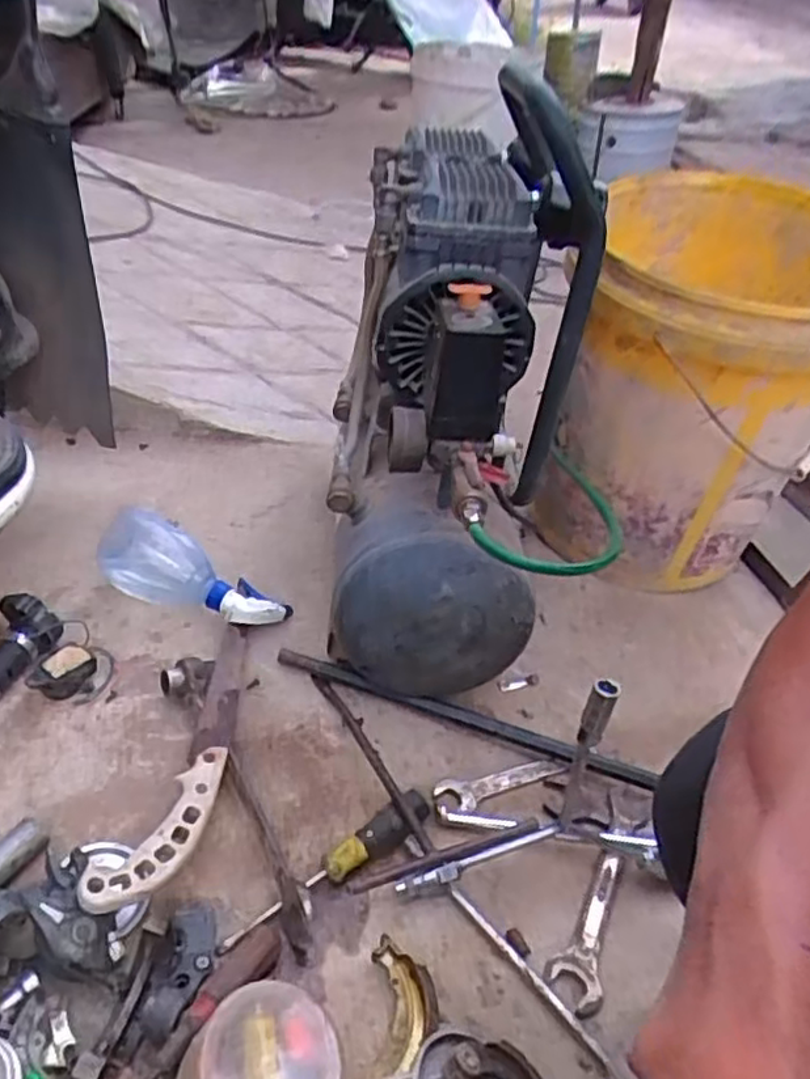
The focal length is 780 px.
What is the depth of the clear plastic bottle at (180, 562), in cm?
83.7
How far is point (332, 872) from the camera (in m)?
0.595
